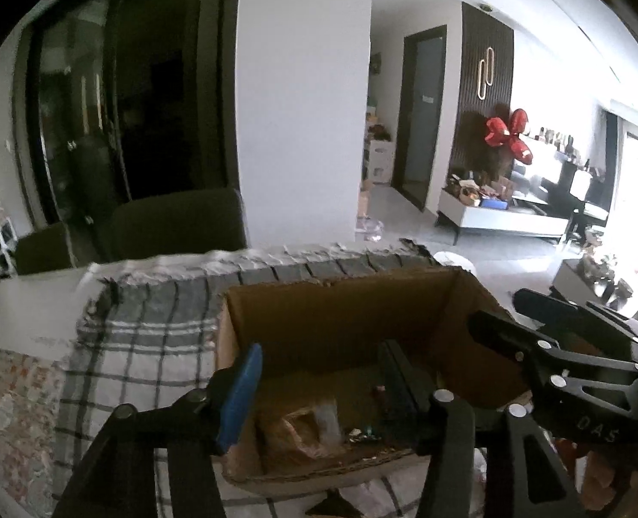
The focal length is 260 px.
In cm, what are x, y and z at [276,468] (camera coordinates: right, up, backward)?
(-4.1, -19.6, -18.9)

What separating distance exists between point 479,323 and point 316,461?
19.7cm

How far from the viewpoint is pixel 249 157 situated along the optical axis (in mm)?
1122

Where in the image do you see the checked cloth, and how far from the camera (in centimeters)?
(152, 330), 33.6 centimeters

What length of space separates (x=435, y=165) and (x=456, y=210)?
566 millimetres

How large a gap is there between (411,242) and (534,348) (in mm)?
502

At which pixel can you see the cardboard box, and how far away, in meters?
(345, 313), 0.235 meters

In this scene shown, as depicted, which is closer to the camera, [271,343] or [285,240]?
[271,343]

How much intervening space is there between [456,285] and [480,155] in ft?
8.07

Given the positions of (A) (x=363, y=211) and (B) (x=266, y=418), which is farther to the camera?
(A) (x=363, y=211)

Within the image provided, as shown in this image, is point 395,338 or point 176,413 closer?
point 176,413

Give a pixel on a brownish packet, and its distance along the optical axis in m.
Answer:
[300, 431], 0.219 m

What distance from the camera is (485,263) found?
73.72 inches

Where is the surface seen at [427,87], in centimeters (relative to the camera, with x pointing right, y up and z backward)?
(118.3, 192.0, -227.6)

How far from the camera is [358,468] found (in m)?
0.10

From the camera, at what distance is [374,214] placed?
98.57 inches

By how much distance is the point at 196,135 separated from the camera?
1180 millimetres

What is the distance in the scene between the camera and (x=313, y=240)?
1.43m

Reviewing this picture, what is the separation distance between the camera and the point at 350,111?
1081 mm

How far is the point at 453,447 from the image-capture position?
49 millimetres
